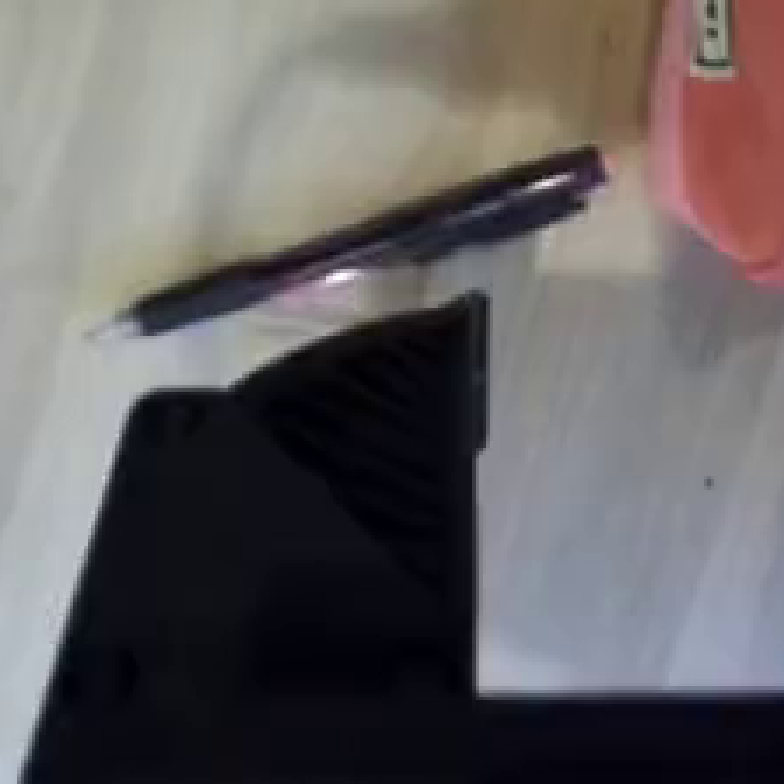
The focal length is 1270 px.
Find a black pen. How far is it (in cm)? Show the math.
Location: (365, 253)
Opposite edges: (122, 328), (605, 172)
Size in the image = √((605 − 122)² + (328 − 172)²) = 508 px
Real size ≈ 13.4 cm
Depth = focal length × real size ÷ size in the image = 1270 × 13.4 ÷ 508 = 33.5 cm
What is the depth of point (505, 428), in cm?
33.3
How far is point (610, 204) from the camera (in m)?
0.327
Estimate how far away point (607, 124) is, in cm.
32.7
